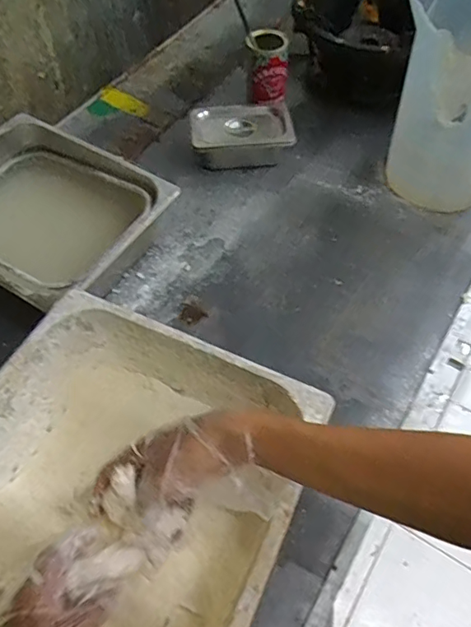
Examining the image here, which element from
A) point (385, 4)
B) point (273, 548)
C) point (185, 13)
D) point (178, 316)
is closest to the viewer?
point (273, 548)

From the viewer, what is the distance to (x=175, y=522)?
441 mm

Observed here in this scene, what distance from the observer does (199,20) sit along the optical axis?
1.16 metres

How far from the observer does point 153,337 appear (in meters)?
0.56

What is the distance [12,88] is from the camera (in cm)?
128.8

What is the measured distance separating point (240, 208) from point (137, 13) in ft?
3.52

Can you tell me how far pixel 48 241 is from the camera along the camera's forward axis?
880 mm

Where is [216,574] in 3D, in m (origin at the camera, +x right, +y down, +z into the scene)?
(-0.019, 0.267, 0.507)

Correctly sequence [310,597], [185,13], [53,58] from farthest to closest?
[185,13]
[53,58]
[310,597]

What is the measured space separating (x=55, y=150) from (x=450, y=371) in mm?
1292

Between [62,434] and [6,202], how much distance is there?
441 millimetres

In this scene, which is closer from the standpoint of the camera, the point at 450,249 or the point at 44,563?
the point at 44,563

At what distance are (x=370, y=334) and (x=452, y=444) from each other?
1.209ft

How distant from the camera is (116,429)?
2.039 feet

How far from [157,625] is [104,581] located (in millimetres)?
139

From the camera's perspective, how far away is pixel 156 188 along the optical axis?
0.75m

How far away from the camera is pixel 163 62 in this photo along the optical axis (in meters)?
1.10

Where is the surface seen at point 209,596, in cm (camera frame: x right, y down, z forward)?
(-2.6, 28.2, 49.4)

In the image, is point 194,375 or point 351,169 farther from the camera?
point 351,169

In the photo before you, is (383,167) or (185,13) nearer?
(383,167)

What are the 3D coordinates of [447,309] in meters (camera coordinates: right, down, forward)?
(0.309, -0.005, 0.725)

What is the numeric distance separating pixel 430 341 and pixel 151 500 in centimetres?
46.3

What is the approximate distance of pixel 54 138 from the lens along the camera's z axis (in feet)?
2.67
